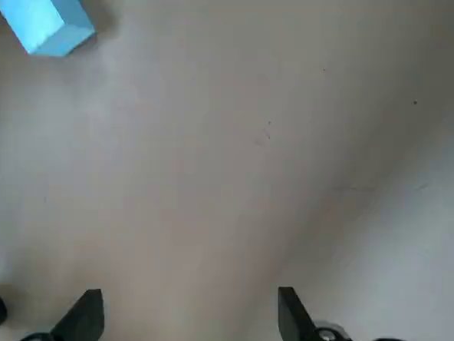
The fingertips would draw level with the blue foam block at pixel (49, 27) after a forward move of 18 centimetres.
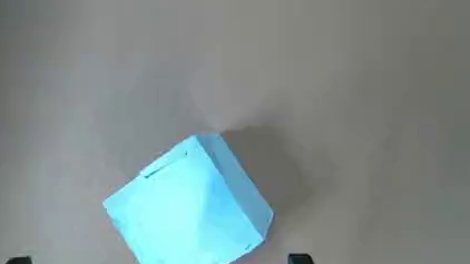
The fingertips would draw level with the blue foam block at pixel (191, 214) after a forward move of 5 centimetres.
